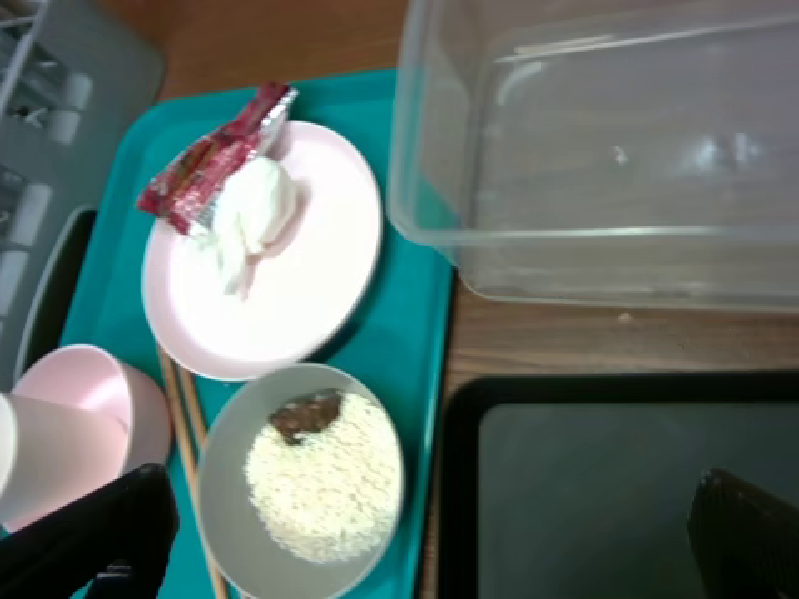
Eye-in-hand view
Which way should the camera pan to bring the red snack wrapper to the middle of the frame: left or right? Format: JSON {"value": "left"}
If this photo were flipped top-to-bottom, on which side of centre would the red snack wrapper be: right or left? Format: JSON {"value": "left"}
